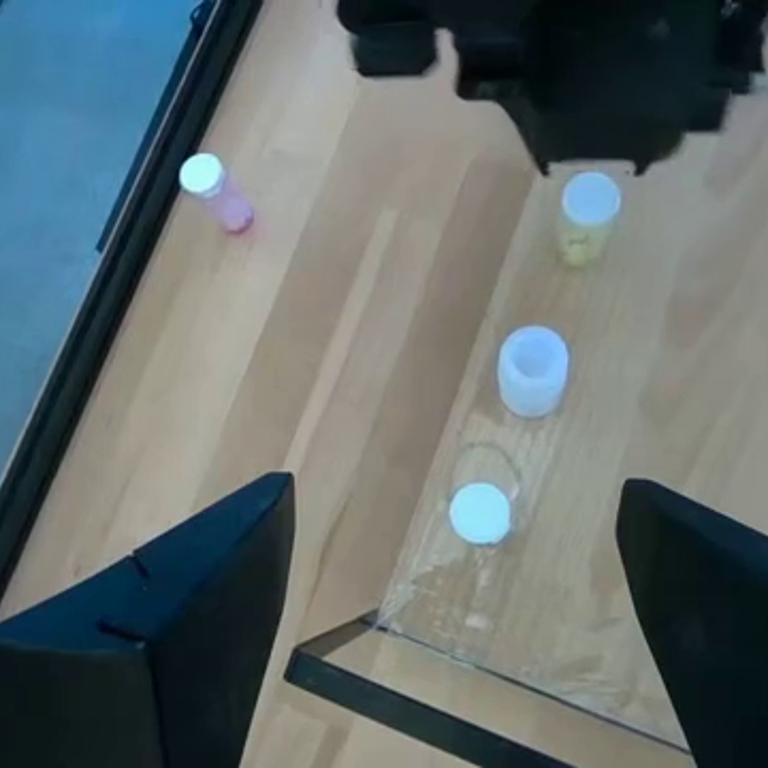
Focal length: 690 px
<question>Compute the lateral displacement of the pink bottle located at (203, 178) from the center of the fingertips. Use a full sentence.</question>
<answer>To be in line with the pink bottle located at (203, 178), the fingertips should slide 5.1 inches to the left.</answer>
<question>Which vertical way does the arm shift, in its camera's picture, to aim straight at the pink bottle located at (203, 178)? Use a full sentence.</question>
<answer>In this camera frame, the fingers aim at the pink bottle located at (203, 178) once they move up.</answer>
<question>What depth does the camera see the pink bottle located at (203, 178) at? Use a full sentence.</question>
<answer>From the viewpoint of this photo, the pink bottle located at (203, 178) is 16.6 inches away.</answer>
